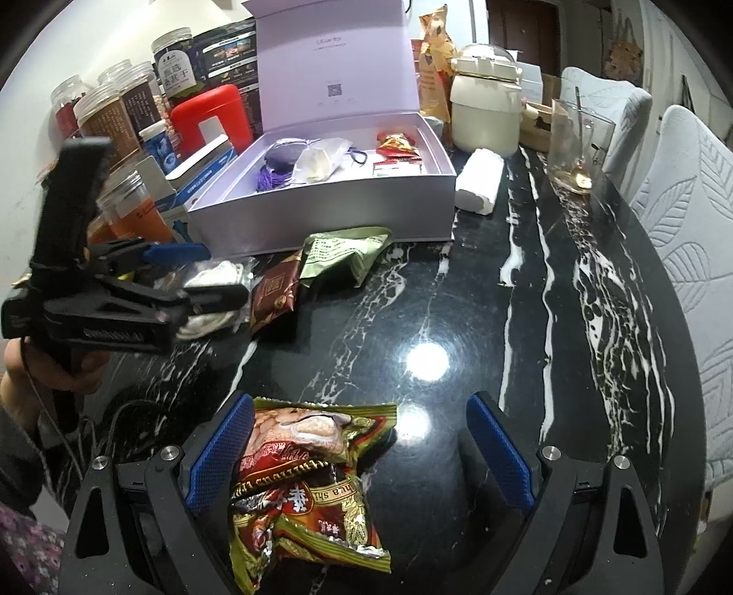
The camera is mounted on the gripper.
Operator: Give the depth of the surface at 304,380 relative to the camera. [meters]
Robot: 0.156 m.
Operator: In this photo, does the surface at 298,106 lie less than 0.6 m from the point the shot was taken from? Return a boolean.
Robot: True
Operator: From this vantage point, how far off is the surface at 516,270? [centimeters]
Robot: 18.6 cm.
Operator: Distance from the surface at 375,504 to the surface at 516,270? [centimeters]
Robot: 18.0 cm.
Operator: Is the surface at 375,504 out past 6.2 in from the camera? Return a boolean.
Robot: False
